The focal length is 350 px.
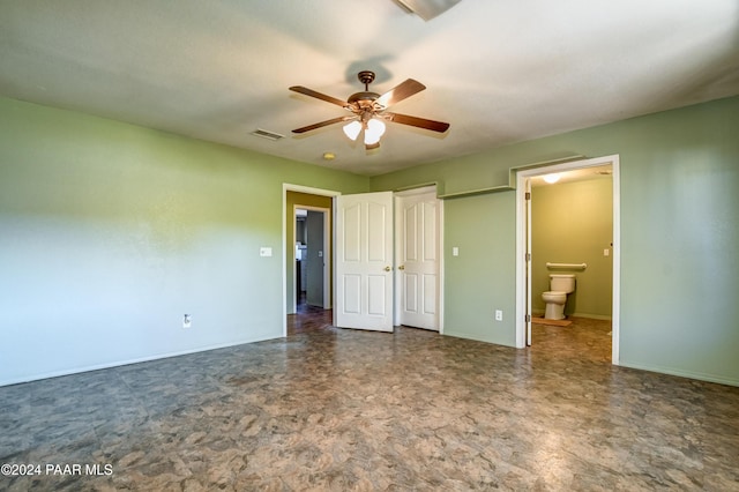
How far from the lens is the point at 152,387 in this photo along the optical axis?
117 inches

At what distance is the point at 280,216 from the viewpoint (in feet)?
15.8

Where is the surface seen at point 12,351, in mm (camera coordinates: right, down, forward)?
(-3041, 899, 3016)

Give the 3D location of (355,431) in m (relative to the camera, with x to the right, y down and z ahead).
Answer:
(-0.09, 1.17, 2.23)

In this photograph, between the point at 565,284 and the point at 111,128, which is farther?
the point at 565,284

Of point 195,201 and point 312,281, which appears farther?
point 312,281

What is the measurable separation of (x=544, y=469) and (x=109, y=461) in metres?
2.31

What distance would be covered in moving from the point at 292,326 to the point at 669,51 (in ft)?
16.9

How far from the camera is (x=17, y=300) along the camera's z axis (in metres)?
3.04

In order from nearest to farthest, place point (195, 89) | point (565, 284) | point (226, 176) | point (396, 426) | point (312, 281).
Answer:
point (396, 426), point (195, 89), point (226, 176), point (565, 284), point (312, 281)

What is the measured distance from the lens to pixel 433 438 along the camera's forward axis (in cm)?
214

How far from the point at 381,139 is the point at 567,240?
425cm

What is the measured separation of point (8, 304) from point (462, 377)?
156 inches

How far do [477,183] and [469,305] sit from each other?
161 cm

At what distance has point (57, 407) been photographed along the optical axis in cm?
258

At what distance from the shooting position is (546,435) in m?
2.16

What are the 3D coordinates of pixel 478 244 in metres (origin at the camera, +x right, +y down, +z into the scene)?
(1.42, -0.02, 4.61)

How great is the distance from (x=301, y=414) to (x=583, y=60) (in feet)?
10.3

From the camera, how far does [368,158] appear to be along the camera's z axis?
16.2ft

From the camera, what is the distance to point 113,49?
2.29 m

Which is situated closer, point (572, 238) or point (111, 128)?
point (111, 128)

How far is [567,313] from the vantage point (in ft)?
20.7

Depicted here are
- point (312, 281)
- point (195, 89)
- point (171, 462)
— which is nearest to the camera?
point (171, 462)
